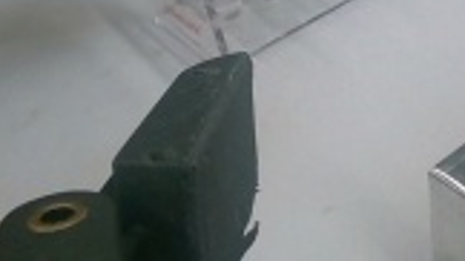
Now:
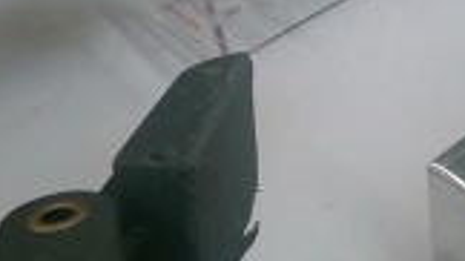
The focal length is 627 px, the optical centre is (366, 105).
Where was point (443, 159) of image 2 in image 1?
[445, 164]
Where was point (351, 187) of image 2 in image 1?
[352, 191]
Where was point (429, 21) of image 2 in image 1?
[429, 25]
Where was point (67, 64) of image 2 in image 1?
[67, 67]
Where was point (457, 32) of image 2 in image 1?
[458, 36]
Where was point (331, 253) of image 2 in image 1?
[332, 257]
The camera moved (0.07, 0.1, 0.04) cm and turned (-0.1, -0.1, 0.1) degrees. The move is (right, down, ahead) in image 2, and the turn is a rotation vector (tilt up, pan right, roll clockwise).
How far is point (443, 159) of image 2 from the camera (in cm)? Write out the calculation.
In image 1: (445, 164)
Lens distortion: small
Without the rotation = (445, 164) rotated by (0.1, 0.1, -0.1) degrees = (446, 163)
Shift in y = 163 − 159 = 4 px, too small to triangulate
Depth by eye ≈ 15.5 cm
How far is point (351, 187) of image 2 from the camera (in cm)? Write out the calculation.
In image 1: (352, 191)
Lens distortion: small
Without the rotation = (352, 191) rotated by (0.1, 0.1, -0.1) degrees = (353, 190)
Shift in y = 190 − 187 = 3 px, too small to triangulate
Depth by eye ≈ 24.7 cm
